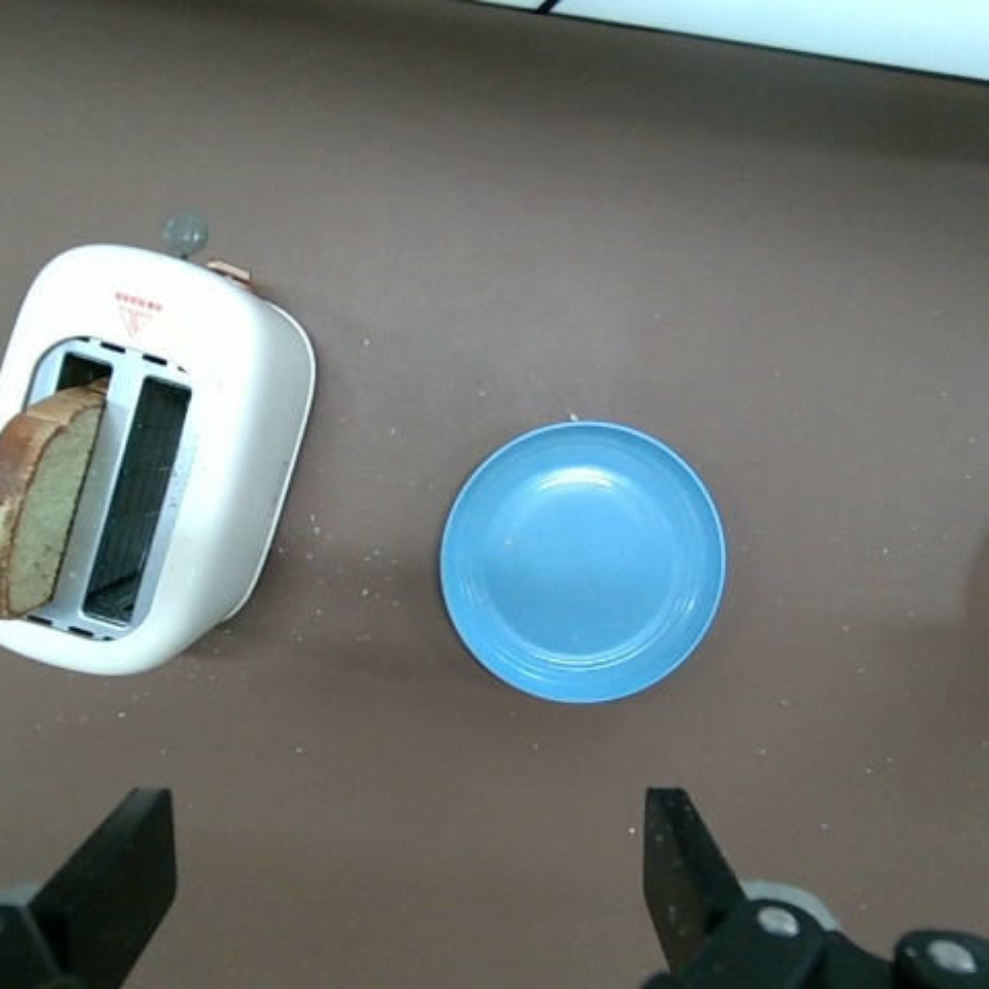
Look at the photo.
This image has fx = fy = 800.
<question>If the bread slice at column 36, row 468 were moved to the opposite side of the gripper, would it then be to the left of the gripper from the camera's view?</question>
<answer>no</answer>
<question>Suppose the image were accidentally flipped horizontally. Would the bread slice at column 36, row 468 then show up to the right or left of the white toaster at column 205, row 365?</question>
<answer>right</answer>
